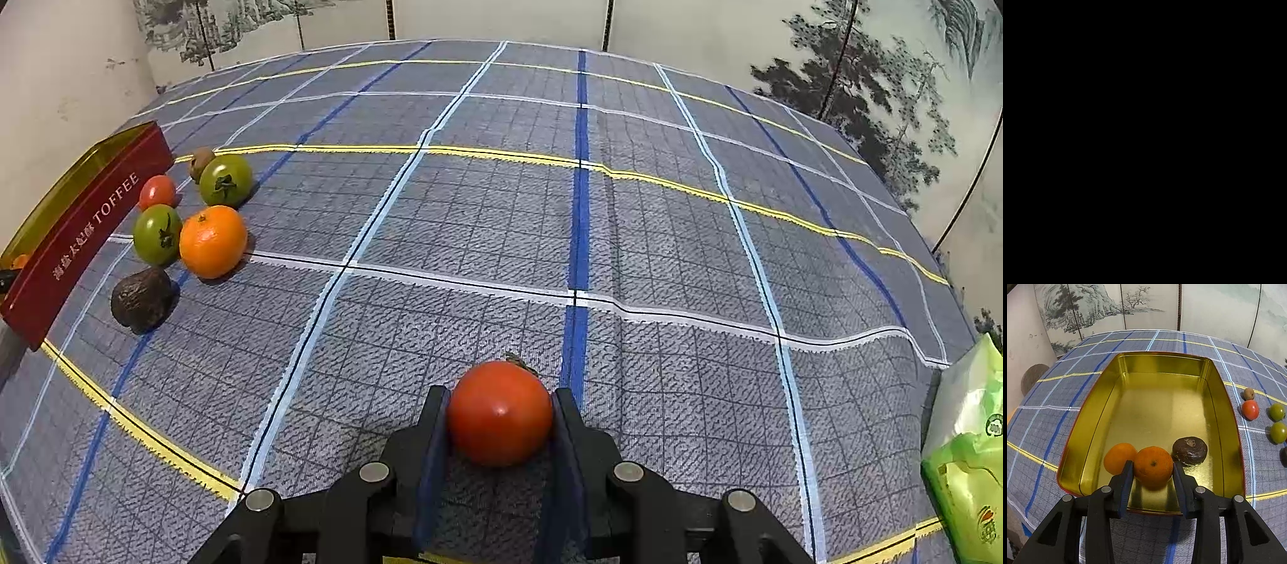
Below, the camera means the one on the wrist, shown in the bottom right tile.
- true width of the dark wrinkled fruit near column 1190, row 450: 3.9 centimetres.
- est. distance the orange near column 1153, row 467 to the dark wrinkled fruit near column 1190, row 450: 4.5 centimetres.
- the orange near column 1153, row 467 depth estimate: 10.8 centimetres.
